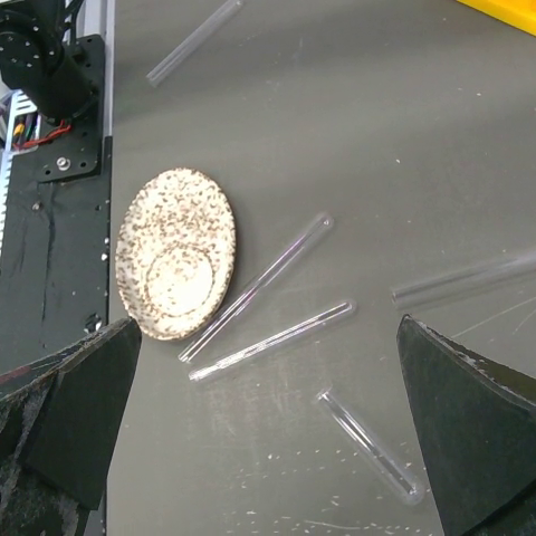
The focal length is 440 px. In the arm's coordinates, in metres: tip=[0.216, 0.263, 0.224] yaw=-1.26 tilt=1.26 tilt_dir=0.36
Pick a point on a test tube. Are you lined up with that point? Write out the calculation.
Test tube: pixel (433, 289)
Going straight down, the gripper lands at: (306, 398)
Offset right in the image ~ 0.106 m
Offset up in the image ~ 0.086 m
Image right, in the arm's axes = (cos(yaw), sin(yaw)) = (cos(-1.26), sin(-1.26)) = (0.306, -0.952)
Image up, in the arm's axes = (-sin(yaw), cos(yaw)) = (0.952, 0.306)
Move = offset right * image right + offset up * image up = 0.106 * (0.306, -0.952) + 0.086 * (0.952, 0.306) = (0.114, -0.075) m
Goal = tip + move = (0.216, 0.263) + (0.114, -0.075) = (0.330, 0.188) m
Distance to move = sqrt(0.114**2 + (-0.075)**2) = 0.136 m
Lined up (within 0.02 m)? 0.136 >= 0.02, so no
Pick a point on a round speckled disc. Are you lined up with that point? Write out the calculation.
Round speckled disc: pixel (175, 239)
Going straight down, the gripper lands at: (306, 398)
Offset right in the image ~ -0.120 m
Offset up in the image ~ 0.144 m
Image right, in the arm's axes = (cos(yaw), sin(yaw)) = (cos(-1.26), sin(-1.26)) = (0.306, -0.952)
Image up, in the arm's axes = (-sin(yaw), cos(yaw)) = (0.952, 0.306)
Move = offset right * image right + offset up * image up = -0.120 * (0.306, -0.952) + 0.144 * (0.952, 0.306) = (0.100, 0.158) m
Goal = tip + move = (0.216, 0.263) + (0.100, 0.158) = (0.316, 0.421) m
Distance to move = sqrt(0.100**2 + 0.158**2) = 0.187 m
Lined up (within 0.02 m)? 0.187 >= 0.02, so no
